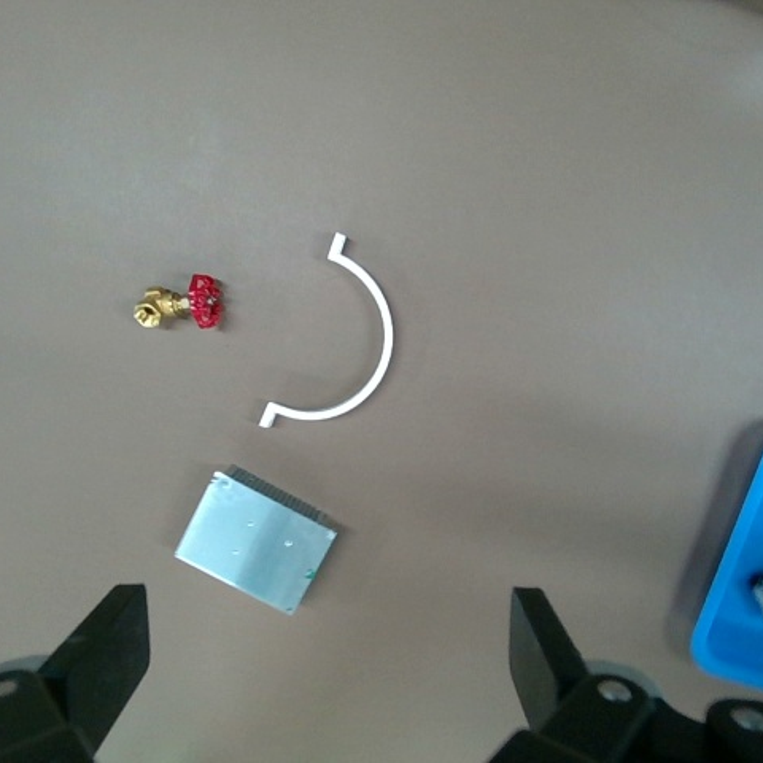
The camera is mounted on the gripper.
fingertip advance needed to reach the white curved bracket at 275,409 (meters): 0.431
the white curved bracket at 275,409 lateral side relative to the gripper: left
